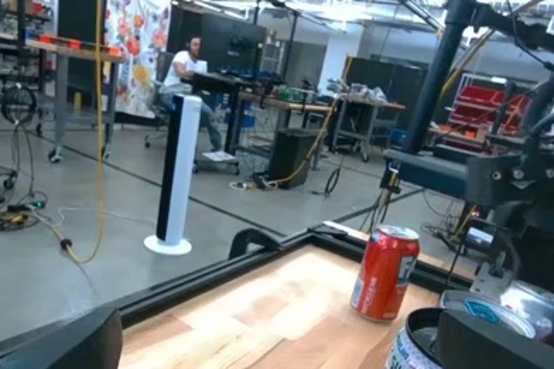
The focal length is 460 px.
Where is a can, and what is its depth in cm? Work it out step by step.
Position in the image: (392, 250)
Edge pixels: (369, 318), (400, 227)
Size in the image = √((400 - 369)² + (318 - 227)²) = 96 px
Actual size ≈ 12.9 cm
Distance from the camera = focal length × actual size / size in the image = 460 × 12.9 / 96 = 61.8 cm
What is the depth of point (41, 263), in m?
2.186
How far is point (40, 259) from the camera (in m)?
2.227
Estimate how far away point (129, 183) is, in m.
3.550
